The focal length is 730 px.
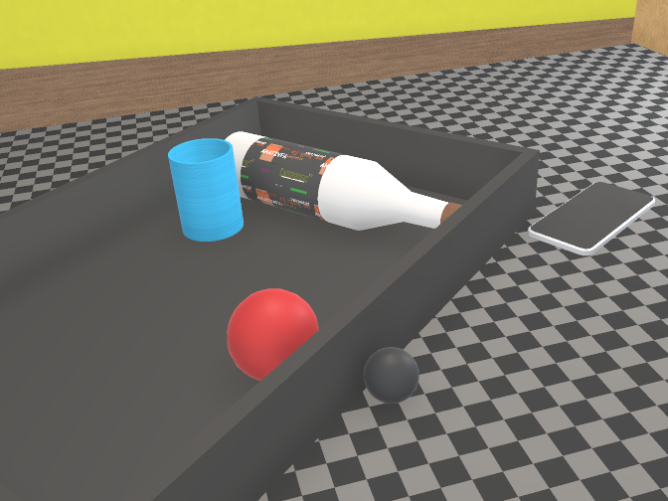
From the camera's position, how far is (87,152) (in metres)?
1.053

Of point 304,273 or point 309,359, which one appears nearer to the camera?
point 309,359

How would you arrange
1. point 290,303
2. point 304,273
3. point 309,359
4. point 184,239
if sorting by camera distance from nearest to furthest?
point 309,359 → point 290,303 → point 304,273 → point 184,239

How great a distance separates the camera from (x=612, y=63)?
125.7 centimetres

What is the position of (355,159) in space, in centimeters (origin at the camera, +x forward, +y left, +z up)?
(77.6, -2.3, 9.6)

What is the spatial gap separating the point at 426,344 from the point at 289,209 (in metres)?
0.265

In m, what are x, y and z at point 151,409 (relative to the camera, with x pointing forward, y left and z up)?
(0.574, 0.142, -0.124)

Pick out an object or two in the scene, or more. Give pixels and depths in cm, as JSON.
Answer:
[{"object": "mug", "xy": [206, 189], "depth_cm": 76.8}, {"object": "ball", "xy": [391, 375], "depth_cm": 54.0}, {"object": "bottle", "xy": [328, 185], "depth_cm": 76.6}, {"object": "phone", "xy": [591, 218], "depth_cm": 77.8}]

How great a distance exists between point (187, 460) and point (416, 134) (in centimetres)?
52.2

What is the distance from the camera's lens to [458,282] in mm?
685

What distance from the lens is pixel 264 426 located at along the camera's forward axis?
1.565 ft

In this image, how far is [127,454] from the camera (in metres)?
0.533

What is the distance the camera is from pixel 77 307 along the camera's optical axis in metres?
0.704

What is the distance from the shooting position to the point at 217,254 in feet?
2.535

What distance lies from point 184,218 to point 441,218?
27.9 cm

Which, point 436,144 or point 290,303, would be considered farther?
point 436,144

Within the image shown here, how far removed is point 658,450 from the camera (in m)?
0.506

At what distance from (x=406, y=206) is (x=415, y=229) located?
59 millimetres
